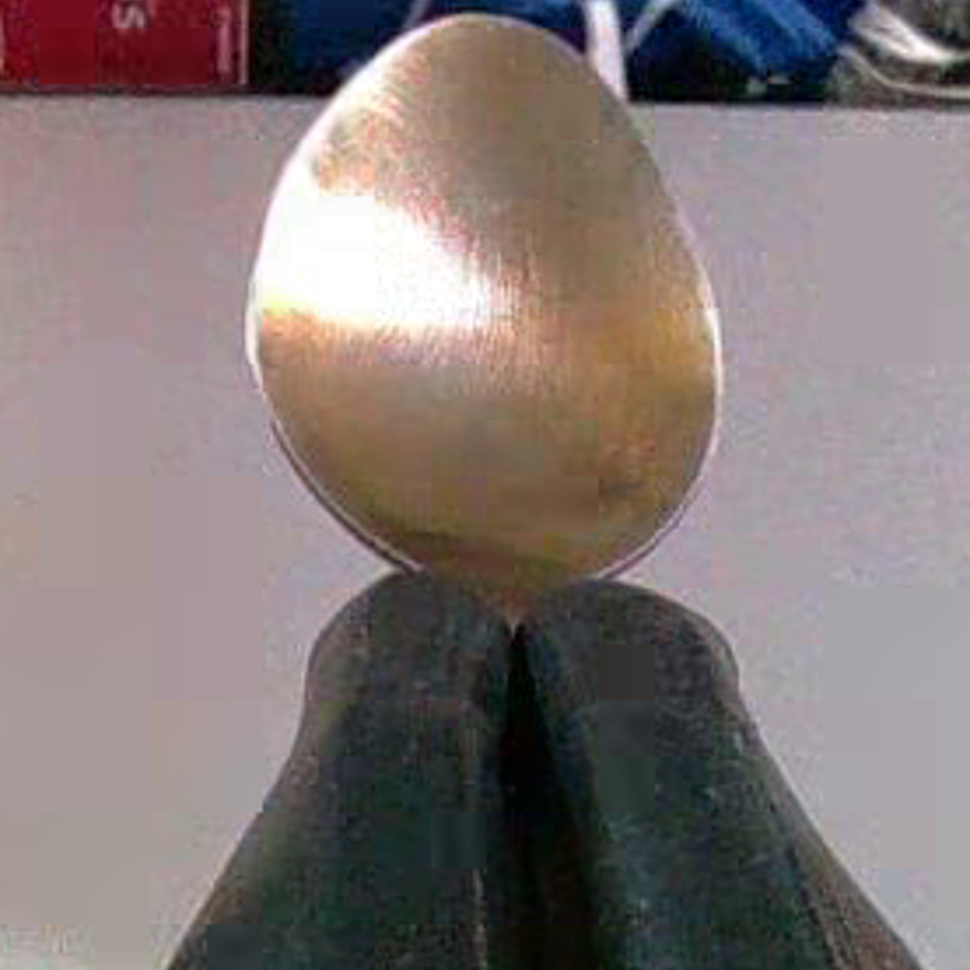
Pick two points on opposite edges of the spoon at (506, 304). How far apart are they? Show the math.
Physical size ≈ 4.3 cm
Edges: (267, 407), (686, 227)
Apparent size = √((686 - 267)² + (407 - 227)²) = 456 px
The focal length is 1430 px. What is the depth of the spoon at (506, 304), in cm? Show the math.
Distance = focal length × physical size / apparent size = 1430 × 4.3 / 456 = 13.5 cm
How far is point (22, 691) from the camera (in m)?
0.276
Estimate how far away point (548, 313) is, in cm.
12.8
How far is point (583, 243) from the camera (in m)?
0.131
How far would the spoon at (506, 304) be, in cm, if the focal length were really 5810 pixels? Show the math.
Distance = focal length × physical size / apparent size = 5810 × 4.3 / 456 = 54.8 cm
